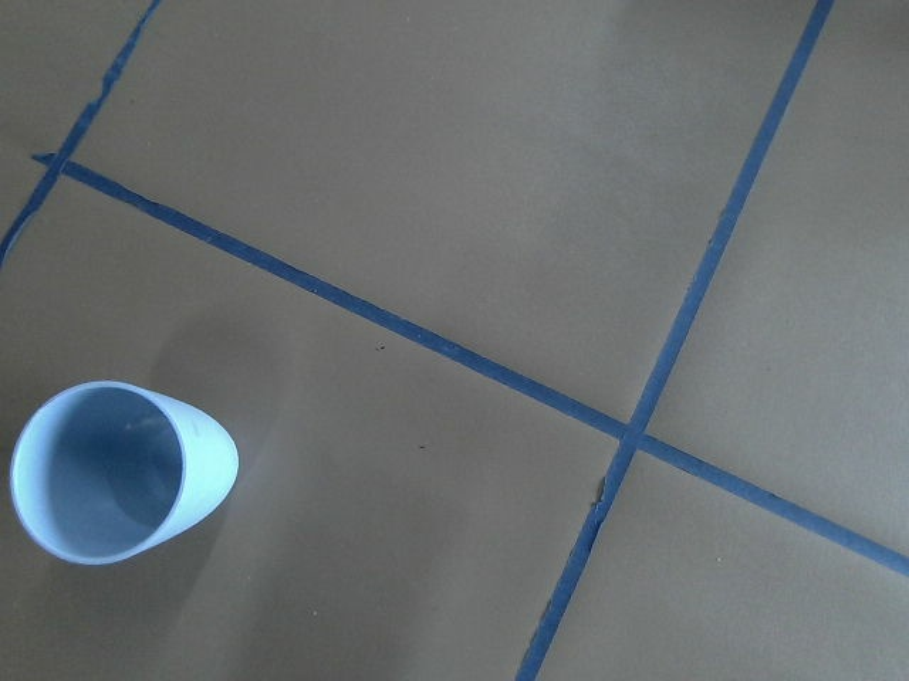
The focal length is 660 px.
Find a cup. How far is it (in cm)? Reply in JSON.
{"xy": [118, 467], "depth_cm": 35.6}
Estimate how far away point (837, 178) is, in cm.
41.6
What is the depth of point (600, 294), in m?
0.404
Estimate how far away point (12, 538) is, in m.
0.383
